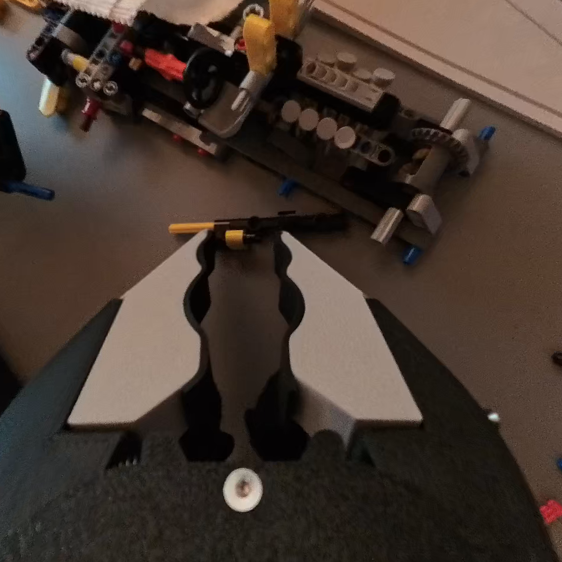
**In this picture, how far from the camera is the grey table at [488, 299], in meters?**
about 0.151 meters

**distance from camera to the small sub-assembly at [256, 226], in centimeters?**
about 15.3 centimeters

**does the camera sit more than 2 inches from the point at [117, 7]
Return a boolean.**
true

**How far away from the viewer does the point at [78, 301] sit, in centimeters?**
about 15.9 centimeters

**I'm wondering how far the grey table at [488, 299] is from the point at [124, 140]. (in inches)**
about 7.8 inches

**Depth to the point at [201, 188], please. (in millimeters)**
about 163 millimeters

